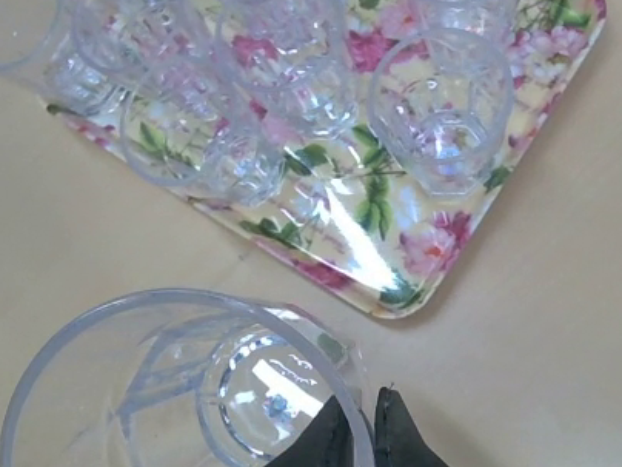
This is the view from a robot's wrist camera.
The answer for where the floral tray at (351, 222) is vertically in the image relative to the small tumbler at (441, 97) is down.
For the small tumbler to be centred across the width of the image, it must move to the left.
